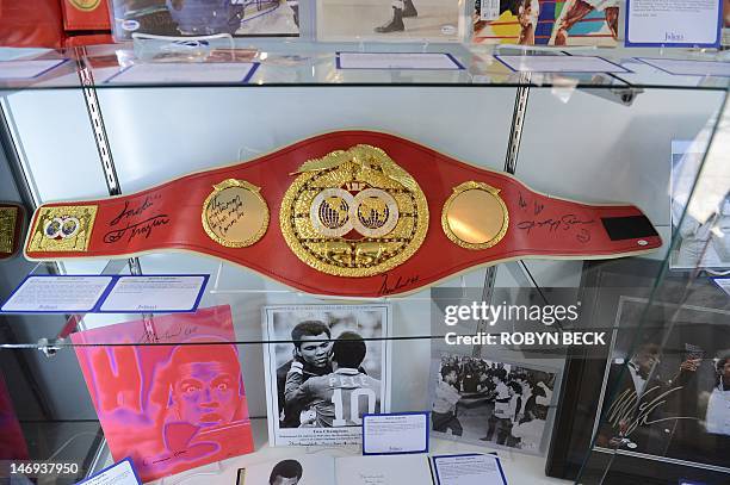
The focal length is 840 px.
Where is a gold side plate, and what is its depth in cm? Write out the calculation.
Location: (62, 229)
Edge pixels: (28, 246), (96, 217)
Span in the image = √((96 − 28)² + (246 − 217)²) = 74 px
Actual span ≈ 13.1 cm
Depth = focal length × actual span ÷ span in the image = 840 × 13.1 ÷ 74 = 148.7 cm
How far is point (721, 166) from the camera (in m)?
1.249
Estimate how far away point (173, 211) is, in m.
1.505
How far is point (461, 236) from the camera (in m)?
1.504
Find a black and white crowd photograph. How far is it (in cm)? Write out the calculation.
Location: (492, 402)
Edge pixels: (432, 390), (548, 412)
Span in the image = √((548 − 432)² + (412 − 390)²) = 118 px
Actual span ≈ 24.6 cm
Depth = focal length × actual span ÷ span in the image = 840 × 24.6 ÷ 118 = 175.1 cm
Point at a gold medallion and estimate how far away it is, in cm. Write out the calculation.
Location: (353, 213)
Edge pixels: (279, 213), (427, 213)
Span in the image = 427 − 279 = 148 px
Actual span ≈ 26.2 cm
Depth = focal length × actual span ÷ span in the image = 840 × 26.2 ÷ 148 = 148.7 cm
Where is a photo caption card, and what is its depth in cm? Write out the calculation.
Location: (155, 293)
Edge pixels: (104, 299), (204, 286)
Span in the image = √((204 − 104)² + (299 − 286)²) = 101 px
Actual span ≈ 17.0 cm
Depth = focal length × actual span ÷ span in the image = 840 × 17.0 ÷ 101 = 141.4 cm
